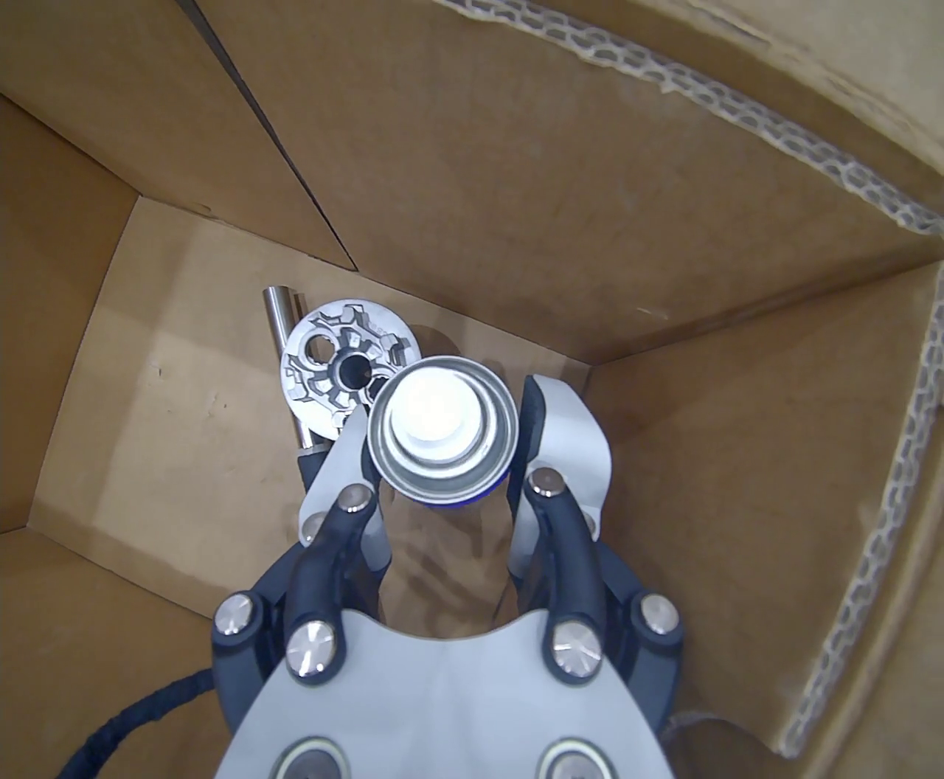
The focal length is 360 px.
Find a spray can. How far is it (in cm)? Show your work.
Location: (444, 423)
Opposite edges: (419, 501), (466, 359)
Size in the image = √((466 − 419)² + (501 − 359)²) = 150 px
True size ≈ 4.0 cm
Distance = focal length × true size / size in the image = 360 × 4.0 / 150 = 9.6 cm
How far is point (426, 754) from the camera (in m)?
0.06
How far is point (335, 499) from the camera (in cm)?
9.2
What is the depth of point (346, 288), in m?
0.20
